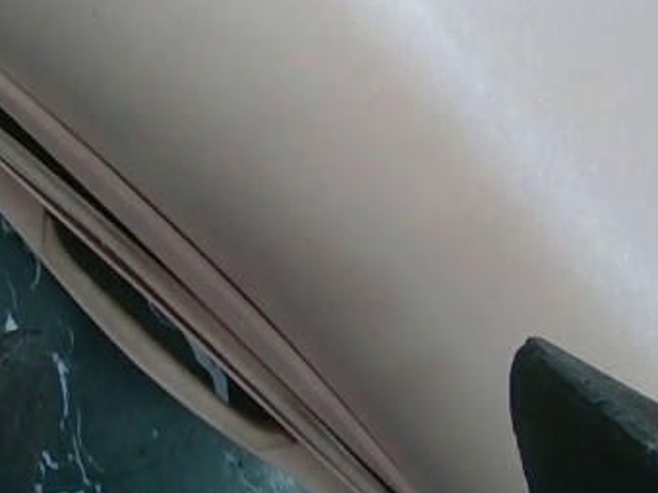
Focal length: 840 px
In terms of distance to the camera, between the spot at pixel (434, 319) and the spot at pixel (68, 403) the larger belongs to the spot at pixel (68, 403).
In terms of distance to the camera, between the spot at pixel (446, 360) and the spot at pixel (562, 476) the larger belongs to the spot at pixel (446, 360).
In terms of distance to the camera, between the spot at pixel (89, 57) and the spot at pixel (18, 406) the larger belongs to the spot at pixel (89, 57).
